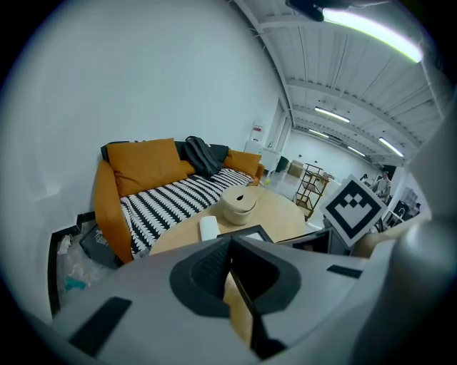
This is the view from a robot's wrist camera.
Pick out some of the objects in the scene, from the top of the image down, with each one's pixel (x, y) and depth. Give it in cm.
- orange cushion: [246, 162]; 145.3 cm
- black backpack: [206, 165]; 100.3 cm
- orange cushion: [186, 166]; 94.3 cm
- orange cushion: [137, 167]; 56.0 cm
- beige round container: [239, 203]; 46.6 cm
- black white patterned blanket: [148, 214]; 45.1 cm

